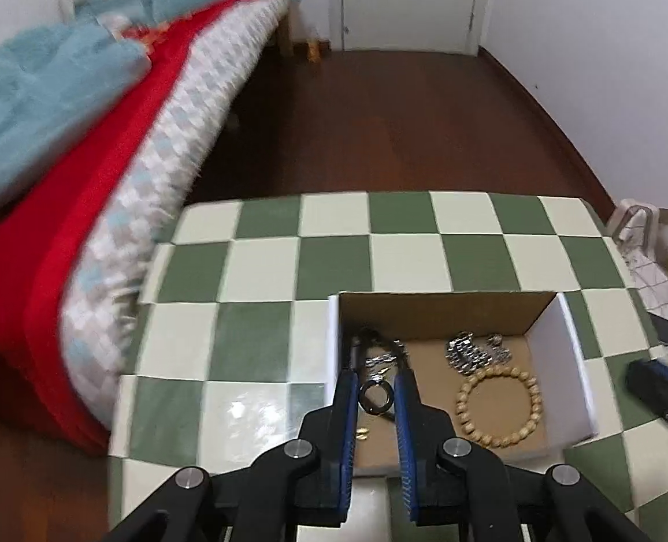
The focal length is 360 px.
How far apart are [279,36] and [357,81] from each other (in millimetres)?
654

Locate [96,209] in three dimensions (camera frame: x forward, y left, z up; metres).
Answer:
(0.380, 0.310, 0.082)

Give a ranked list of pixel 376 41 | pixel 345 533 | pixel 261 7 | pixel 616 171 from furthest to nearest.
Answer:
pixel 376 41 → pixel 261 7 → pixel 616 171 → pixel 345 533

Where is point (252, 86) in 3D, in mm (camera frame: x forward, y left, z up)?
(1598, 435, 935)

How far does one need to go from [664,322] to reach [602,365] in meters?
0.508

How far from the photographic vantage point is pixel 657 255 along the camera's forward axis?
627mm

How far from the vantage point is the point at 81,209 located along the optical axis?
37.0 cm

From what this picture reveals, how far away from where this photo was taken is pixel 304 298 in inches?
12.90

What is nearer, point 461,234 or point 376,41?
point 461,234

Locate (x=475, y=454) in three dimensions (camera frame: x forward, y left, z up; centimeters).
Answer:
(6.8, -3.1, -4.2)

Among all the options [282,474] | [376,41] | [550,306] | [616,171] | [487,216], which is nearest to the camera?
[282,474]

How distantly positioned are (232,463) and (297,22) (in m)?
2.187

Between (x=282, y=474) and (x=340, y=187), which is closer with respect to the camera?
(x=282, y=474)

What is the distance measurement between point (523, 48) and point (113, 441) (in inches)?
78.45

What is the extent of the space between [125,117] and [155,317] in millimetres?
419

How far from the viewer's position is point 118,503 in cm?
21.4

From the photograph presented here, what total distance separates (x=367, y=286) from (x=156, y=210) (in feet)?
1.030

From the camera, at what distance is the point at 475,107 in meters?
1.395

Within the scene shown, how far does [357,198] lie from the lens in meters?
0.403

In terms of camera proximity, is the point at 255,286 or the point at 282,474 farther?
the point at 255,286

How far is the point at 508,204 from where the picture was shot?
39.0 centimetres

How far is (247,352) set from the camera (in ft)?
0.976

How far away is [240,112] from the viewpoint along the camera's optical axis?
142.3 centimetres
